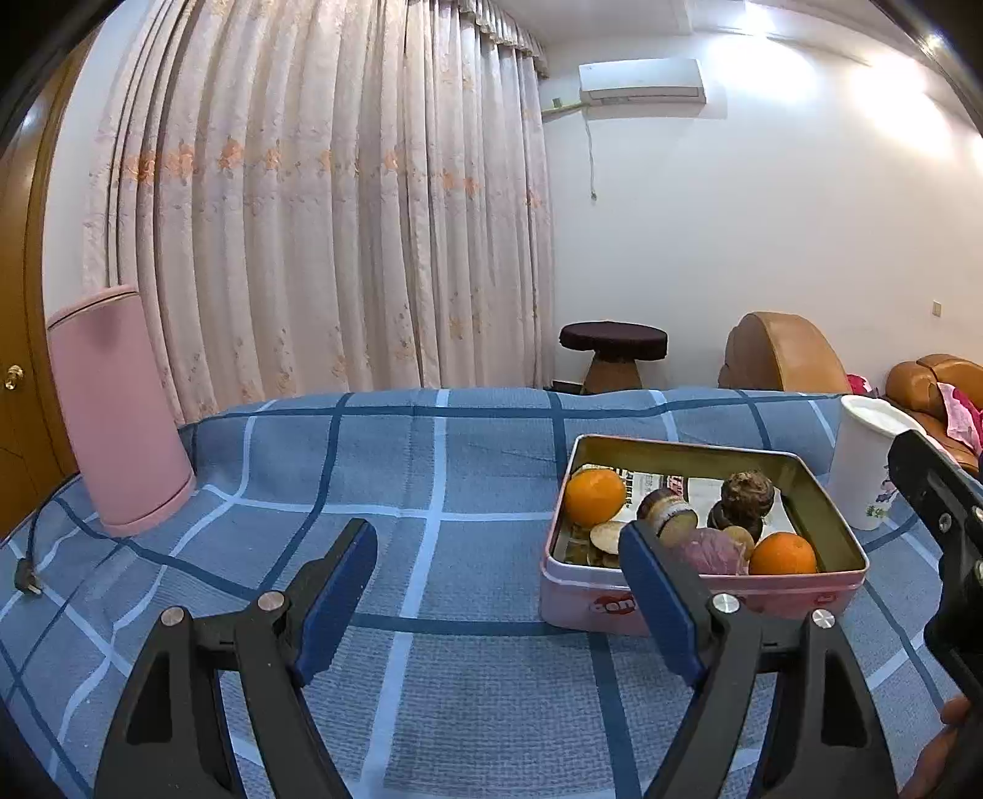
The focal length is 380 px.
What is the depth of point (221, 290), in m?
0.772
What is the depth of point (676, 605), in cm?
7.1
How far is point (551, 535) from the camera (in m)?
0.192
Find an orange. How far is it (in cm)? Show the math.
Position in the image: (595, 492)
Edges: (594, 469), (594, 525)
Apparent size = 525 - 469 = 56 px
Real size ~ 3.5 cm
Distance from the camera = focal length * real size / apparent size = 380 * 3.5 / 56 = 23.8 cm
